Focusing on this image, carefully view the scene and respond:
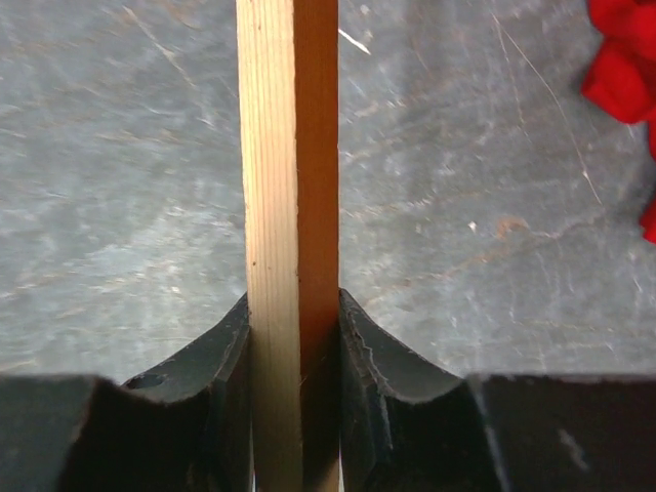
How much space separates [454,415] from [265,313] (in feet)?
0.226

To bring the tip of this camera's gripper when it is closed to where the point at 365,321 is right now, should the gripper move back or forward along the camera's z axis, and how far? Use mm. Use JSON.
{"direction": "back", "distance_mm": 38}

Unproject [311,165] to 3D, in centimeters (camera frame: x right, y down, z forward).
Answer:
(-0.4, -1.8, 10.1)

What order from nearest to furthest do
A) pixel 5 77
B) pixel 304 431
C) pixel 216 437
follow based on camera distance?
pixel 216 437 < pixel 304 431 < pixel 5 77

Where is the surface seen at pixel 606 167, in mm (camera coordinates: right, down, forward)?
(166, -47, 273)

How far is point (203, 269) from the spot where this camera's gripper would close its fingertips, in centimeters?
14.5

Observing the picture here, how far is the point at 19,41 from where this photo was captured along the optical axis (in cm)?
25.2

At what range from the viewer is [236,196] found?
270mm

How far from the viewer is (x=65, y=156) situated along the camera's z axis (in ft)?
0.865

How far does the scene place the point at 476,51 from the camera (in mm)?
260

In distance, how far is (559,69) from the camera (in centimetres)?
26.3

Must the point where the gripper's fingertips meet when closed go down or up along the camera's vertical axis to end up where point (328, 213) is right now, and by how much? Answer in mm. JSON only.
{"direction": "up", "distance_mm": 25}

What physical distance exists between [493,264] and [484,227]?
0.081 feet

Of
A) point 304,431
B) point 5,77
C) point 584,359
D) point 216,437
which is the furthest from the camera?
point 584,359

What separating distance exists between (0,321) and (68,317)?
0.047 meters

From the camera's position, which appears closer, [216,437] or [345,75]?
[216,437]

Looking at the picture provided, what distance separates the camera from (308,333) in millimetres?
104

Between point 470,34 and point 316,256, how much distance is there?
0.705ft

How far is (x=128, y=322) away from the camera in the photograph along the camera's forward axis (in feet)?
0.922

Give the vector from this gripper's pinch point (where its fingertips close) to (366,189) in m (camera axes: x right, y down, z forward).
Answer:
(0.033, -0.052, 0.122)

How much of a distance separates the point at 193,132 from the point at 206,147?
0.012m

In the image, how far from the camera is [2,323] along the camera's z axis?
279 mm

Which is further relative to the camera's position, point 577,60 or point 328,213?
point 577,60

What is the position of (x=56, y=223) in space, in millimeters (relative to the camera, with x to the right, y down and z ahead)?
(-172, -14, 270)

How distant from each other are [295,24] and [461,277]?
0.219 metres

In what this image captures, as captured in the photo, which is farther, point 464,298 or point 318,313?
point 464,298

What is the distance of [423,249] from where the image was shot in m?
0.278
